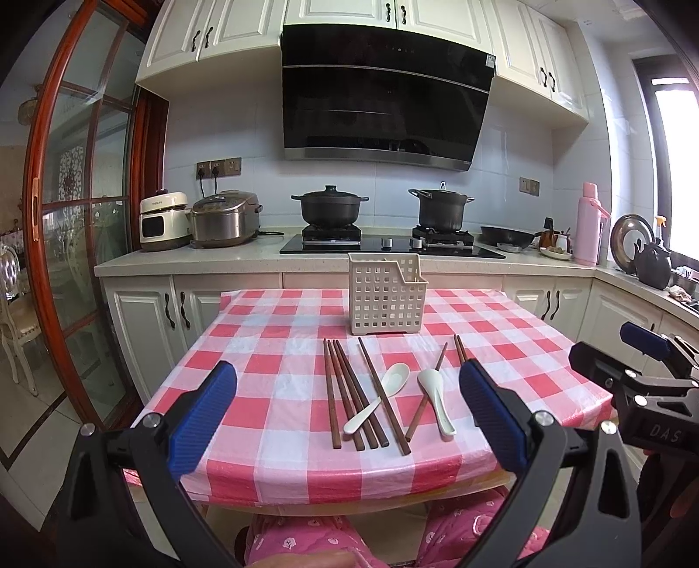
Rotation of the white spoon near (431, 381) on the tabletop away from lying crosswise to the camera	86 deg
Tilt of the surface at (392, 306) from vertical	1 deg
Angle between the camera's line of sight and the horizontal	17 deg
